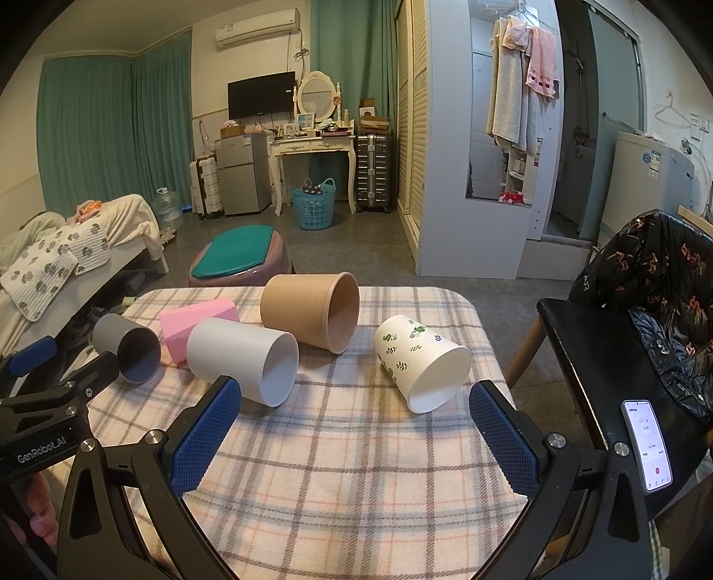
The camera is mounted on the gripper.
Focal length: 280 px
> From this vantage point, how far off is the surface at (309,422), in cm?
23.0
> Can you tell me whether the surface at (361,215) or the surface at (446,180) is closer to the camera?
surface at (446,180)
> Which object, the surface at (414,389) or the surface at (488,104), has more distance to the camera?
surface at (488,104)
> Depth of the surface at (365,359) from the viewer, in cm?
29.4
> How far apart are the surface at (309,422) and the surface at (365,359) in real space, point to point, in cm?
9.5
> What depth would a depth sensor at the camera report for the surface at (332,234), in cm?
196.6
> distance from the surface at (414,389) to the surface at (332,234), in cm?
185.6
